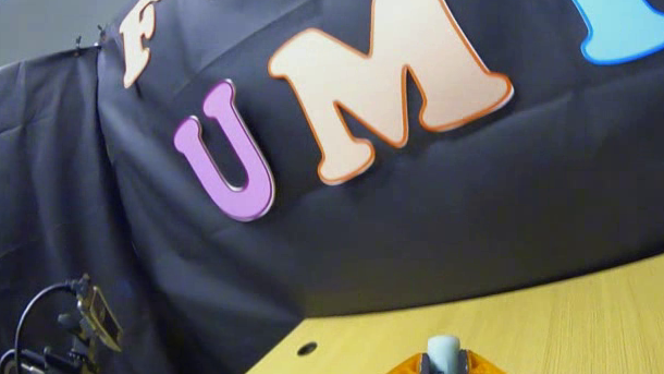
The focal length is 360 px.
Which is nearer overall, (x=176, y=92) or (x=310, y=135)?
(x=310, y=135)

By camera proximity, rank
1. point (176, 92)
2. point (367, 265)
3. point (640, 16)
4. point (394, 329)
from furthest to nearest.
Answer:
point (176, 92) > point (367, 265) > point (394, 329) > point (640, 16)

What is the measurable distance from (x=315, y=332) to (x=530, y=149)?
65.8 cm

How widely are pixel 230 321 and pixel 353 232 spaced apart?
0.47m

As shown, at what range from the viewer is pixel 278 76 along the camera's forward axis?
0.67m

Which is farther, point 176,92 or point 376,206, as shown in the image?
point 176,92

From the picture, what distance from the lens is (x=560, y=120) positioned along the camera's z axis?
0.43m

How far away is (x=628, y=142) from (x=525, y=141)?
0.544 ft

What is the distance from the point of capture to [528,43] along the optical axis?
0.43 m

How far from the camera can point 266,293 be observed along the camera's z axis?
0.86 metres

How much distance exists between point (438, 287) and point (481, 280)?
0.307 ft

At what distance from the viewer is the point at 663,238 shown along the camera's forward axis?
1.178 feet

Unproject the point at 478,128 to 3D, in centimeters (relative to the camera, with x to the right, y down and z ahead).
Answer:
(22.8, -11.0, 51.3)

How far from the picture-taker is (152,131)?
0.88 metres

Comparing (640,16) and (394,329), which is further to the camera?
(394,329)

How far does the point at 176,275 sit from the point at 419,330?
68.5 cm

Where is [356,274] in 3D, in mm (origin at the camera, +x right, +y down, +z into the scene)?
(47, 212, 736)

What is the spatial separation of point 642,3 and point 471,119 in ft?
1.19

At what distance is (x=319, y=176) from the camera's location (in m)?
0.70

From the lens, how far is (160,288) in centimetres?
92.3

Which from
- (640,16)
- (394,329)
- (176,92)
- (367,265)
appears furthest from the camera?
(176,92)

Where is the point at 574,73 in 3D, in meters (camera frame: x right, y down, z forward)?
(0.339, -0.202, 0.399)

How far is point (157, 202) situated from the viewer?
0.86 meters
